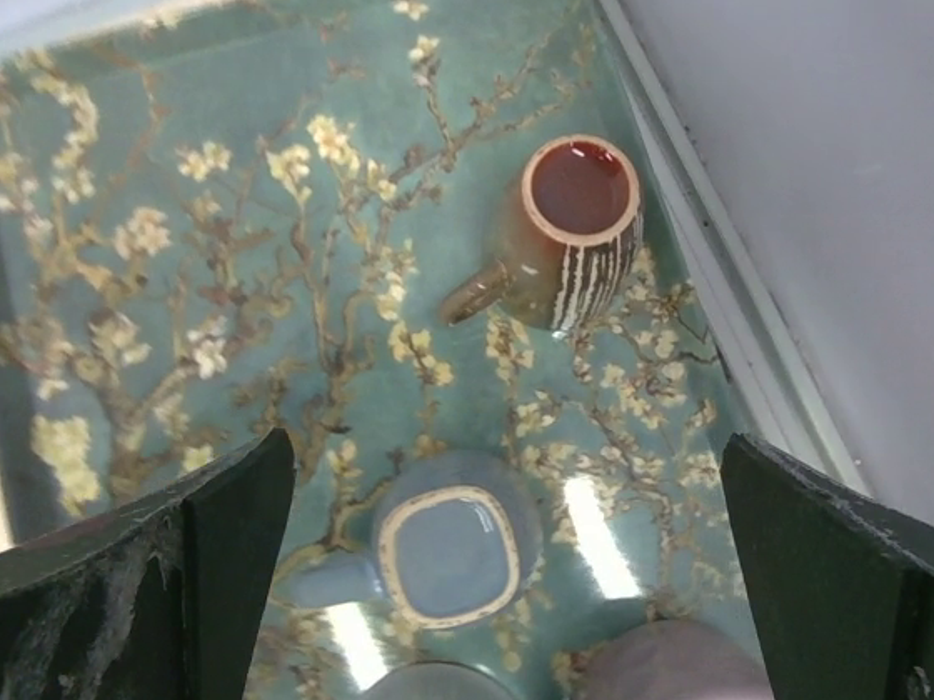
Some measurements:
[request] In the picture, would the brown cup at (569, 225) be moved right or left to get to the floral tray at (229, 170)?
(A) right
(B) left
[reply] B
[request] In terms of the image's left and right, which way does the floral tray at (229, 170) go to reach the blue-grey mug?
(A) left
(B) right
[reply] B
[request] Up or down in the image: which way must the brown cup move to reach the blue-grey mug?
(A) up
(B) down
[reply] B
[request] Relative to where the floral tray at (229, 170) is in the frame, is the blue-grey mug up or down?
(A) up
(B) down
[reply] B
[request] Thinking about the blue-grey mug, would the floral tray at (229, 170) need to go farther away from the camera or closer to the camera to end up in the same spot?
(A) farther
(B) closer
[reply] B
